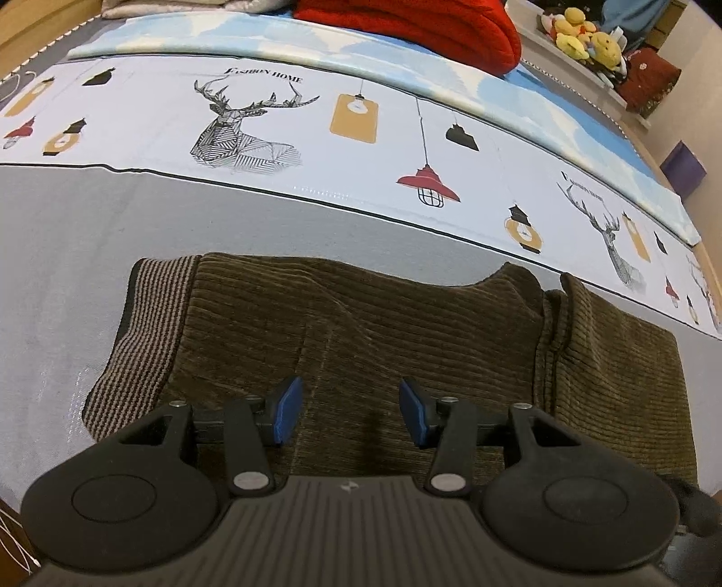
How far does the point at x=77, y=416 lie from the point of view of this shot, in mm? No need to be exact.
Approximately 162 mm

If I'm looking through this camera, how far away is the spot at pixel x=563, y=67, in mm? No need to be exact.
Approximately 880 mm

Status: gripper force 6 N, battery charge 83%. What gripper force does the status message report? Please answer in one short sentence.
The reported gripper force is 6 N.

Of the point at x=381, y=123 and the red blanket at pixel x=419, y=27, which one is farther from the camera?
The red blanket at pixel x=419, y=27

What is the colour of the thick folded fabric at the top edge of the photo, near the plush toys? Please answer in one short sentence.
The thick folded fabric is red.

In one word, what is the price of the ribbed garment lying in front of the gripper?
Unknown

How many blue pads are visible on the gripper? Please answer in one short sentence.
There are two blue pads visible on the gripper.

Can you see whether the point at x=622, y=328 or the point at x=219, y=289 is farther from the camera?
The point at x=622, y=328

